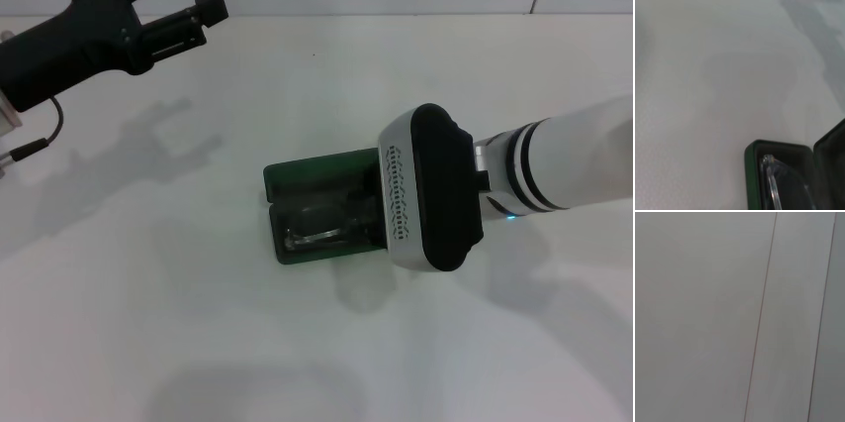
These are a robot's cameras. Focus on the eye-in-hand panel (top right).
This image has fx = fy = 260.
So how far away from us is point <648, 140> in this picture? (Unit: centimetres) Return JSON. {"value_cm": 19.6}
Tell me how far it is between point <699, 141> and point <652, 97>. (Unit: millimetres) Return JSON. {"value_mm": 52}
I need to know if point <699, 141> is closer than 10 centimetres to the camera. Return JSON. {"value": false}
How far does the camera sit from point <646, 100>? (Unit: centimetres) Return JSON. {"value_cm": 21.2}
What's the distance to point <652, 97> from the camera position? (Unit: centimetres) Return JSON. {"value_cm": 21.5}
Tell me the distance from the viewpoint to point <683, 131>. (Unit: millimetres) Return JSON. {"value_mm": 213}
